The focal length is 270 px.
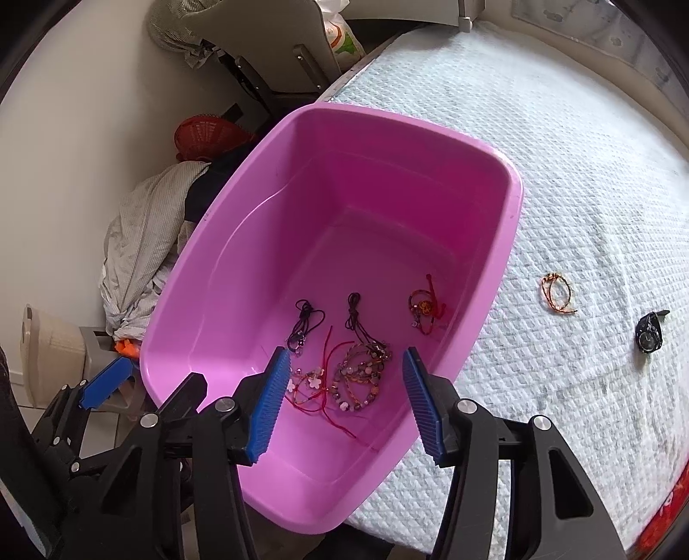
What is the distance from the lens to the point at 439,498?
268mm

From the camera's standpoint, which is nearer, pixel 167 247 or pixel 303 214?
pixel 303 214

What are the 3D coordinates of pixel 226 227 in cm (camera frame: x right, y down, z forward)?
(-12.4, -6.8, 25.0)

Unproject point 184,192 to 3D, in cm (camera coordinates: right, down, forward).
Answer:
(-51.1, -32.1, 68.7)

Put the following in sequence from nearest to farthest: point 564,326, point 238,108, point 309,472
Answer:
point 309,472
point 564,326
point 238,108

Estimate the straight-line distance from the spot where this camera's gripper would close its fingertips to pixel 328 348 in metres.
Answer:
0.23

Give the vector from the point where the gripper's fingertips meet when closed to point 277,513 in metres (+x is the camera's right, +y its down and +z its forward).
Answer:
(-0.054, 0.132, 0.017)

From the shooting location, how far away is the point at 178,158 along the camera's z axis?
0.90 m

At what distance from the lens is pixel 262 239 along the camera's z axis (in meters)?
0.30

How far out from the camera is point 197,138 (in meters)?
0.74

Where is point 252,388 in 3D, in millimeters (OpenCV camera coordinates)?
(-35, 36, 91)

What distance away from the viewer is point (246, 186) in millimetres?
245

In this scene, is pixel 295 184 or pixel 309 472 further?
pixel 295 184

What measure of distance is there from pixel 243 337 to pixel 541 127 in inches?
26.74

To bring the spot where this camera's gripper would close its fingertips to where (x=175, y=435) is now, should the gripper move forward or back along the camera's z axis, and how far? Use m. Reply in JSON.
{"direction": "back", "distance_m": 0.061}

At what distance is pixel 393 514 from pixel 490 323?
0.30m

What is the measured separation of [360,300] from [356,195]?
0.15 meters

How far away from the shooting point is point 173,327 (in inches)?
9.30

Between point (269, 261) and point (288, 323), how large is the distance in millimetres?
98

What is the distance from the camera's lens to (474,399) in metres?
0.29

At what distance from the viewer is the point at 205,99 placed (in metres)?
0.84

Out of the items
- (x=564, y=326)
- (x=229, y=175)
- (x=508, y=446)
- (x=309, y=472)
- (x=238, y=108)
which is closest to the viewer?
(x=508, y=446)

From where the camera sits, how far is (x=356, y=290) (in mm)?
366

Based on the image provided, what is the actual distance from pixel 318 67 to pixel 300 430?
0.86 m

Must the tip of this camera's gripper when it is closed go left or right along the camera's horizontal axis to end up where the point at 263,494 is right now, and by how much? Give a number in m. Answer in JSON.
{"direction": "left", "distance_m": 0.067}

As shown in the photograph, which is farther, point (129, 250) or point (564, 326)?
point (129, 250)

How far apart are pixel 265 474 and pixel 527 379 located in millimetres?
332
